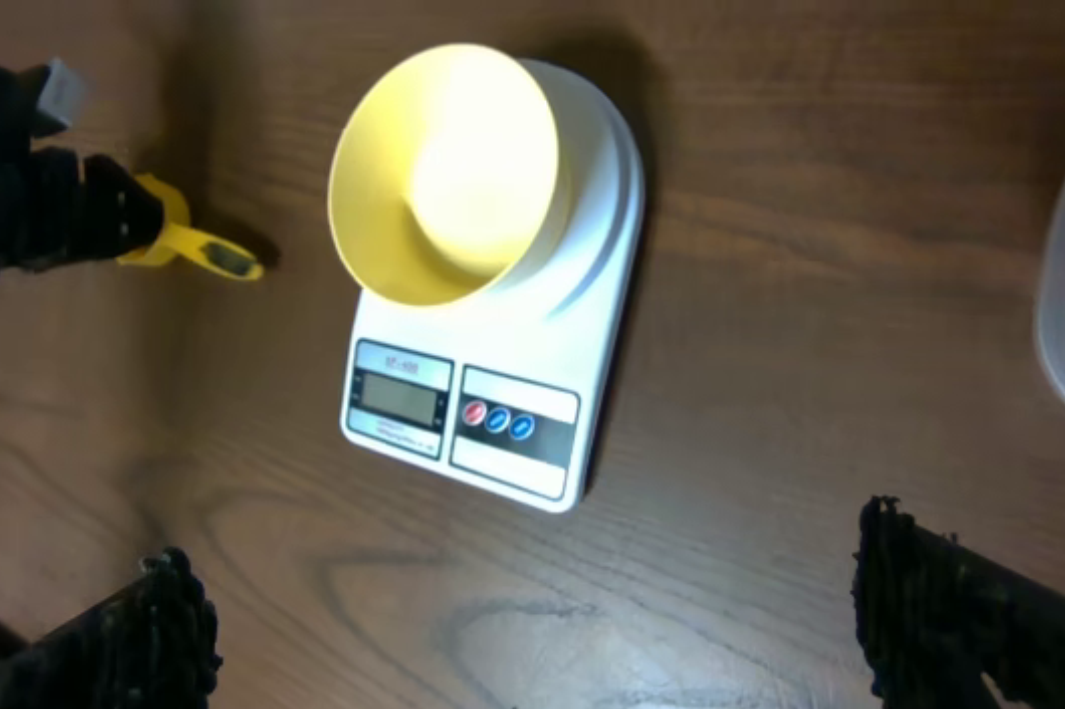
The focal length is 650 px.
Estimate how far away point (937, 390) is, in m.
0.27
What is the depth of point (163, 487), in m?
0.47
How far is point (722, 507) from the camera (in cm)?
30.0
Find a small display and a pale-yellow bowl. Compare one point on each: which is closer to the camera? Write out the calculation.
Small display: pixel (390, 394), depth ≈ 36.7 cm
Pale-yellow bowl: pixel (445, 189), depth ≈ 33.3 cm
Compare the depths: 33.3 < 36.7
Answer: pale-yellow bowl
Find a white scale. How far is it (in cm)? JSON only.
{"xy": [477, 378], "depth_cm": 34.0}
